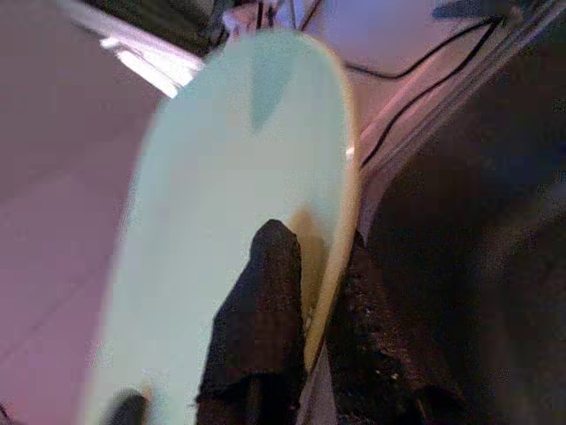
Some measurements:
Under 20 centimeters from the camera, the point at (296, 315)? Yes.
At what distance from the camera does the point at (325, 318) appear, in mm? It's about 74 millimeters away.
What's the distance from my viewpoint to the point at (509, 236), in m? That's 0.408 meters.
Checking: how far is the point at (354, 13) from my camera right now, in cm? 44.7 centimeters.
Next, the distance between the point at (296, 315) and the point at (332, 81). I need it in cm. Around 6.3 centimeters, point to point.
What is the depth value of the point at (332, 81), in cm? Around 9.6 centimeters.
